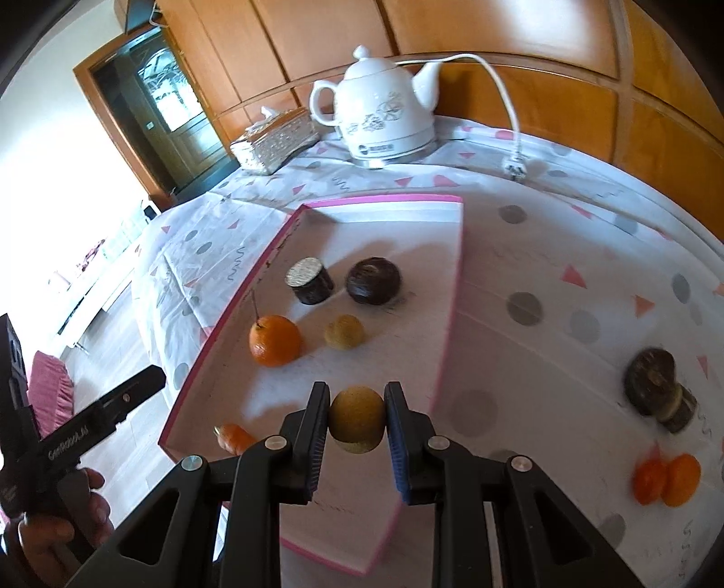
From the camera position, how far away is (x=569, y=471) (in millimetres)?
112

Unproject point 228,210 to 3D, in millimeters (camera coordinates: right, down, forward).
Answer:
(-242, -199, 466)

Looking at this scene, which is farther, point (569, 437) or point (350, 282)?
point (350, 282)

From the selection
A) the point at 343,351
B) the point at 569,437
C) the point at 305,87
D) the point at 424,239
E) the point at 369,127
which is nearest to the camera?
the point at 569,437

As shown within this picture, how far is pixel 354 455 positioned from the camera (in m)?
0.16

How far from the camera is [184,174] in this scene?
311.0 centimetres

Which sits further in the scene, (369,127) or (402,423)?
(369,127)

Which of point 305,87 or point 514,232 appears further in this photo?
point 305,87

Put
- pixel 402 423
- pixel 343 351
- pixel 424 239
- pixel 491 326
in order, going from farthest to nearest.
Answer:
1. pixel 424 239
2. pixel 343 351
3. pixel 491 326
4. pixel 402 423

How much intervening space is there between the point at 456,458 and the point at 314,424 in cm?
4.6

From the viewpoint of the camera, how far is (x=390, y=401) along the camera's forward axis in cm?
10.1

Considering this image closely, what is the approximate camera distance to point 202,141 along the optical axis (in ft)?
9.84

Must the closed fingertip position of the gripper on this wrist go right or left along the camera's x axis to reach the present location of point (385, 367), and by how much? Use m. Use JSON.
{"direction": "right", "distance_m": 0.020}

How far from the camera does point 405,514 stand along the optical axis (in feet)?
0.42

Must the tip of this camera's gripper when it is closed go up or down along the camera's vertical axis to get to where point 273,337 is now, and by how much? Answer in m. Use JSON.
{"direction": "up", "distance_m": 0.020}

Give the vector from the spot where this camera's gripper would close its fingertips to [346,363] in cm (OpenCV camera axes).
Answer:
(-0.8, -0.1, 7.0)

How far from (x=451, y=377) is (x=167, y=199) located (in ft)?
8.98

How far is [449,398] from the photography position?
16.5cm

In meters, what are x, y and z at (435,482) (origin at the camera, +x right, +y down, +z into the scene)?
(0.022, 0.046, 0.064)

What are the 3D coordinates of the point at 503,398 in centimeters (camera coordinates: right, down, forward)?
(9.4, 5.3, 15.4)

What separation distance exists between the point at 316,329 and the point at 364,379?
0.06 metres

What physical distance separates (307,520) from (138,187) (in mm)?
2811

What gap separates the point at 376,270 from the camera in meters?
0.21

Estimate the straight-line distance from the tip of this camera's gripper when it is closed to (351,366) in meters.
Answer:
0.07

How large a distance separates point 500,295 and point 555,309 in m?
0.05

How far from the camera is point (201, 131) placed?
9.548ft

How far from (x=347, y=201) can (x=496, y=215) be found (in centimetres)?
16.0
